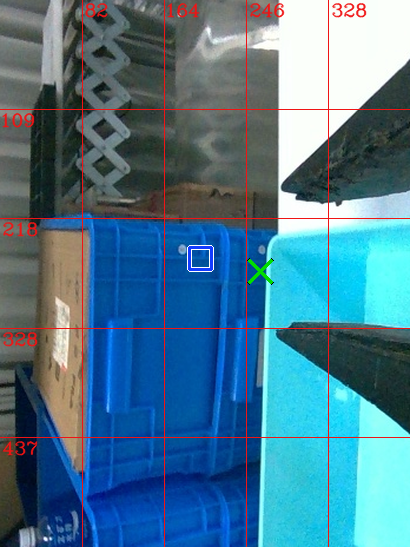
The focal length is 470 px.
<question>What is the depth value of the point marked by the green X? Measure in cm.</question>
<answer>Its depth is about 58.1 cm.</answer>
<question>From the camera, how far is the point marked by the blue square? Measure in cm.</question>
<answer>I'd estimate 55.4 cm.</answer>
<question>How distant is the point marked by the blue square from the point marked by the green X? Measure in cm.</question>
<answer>7.9 cm or so.</answer>
